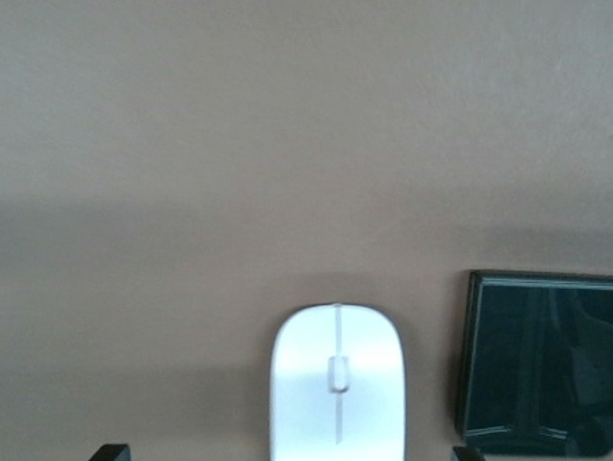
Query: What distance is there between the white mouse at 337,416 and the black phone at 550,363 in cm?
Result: 9.4 cm
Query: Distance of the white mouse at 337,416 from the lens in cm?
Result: 22.2 cm
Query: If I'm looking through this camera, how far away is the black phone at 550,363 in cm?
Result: 22.4 cm
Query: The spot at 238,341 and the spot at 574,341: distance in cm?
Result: 14.6 cm
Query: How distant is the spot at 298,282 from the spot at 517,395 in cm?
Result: 10.7 cm
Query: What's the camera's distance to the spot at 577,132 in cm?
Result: 22.7 cm
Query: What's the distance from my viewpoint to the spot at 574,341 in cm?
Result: 22.3 cm
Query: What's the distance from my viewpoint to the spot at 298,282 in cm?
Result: 23.8 cm
